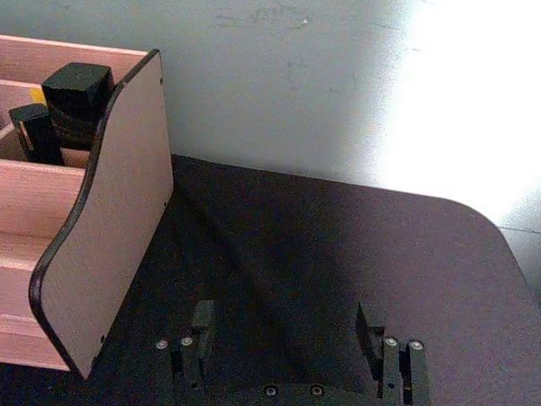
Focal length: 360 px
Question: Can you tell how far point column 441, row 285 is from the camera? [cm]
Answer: Roughly 30 centimeters.

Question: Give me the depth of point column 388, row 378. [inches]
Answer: About 5 inches from the camera.

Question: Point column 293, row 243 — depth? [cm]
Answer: The depth is 31 centimeters.

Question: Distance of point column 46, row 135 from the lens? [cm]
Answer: Depth: 22 centimeters.

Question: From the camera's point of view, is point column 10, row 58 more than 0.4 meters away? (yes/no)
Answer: no

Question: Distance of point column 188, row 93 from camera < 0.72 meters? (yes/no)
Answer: yes

